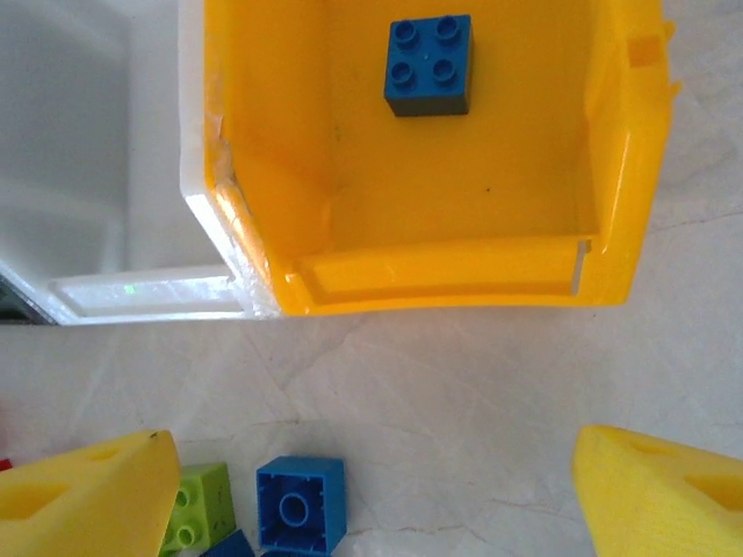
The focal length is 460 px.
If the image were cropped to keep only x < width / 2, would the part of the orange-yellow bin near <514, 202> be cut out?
yes
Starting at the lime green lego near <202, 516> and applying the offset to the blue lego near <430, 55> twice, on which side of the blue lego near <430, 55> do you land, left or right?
right
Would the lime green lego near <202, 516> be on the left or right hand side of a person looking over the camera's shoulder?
left
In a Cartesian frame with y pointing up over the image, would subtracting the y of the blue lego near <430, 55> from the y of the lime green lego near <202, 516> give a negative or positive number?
negative
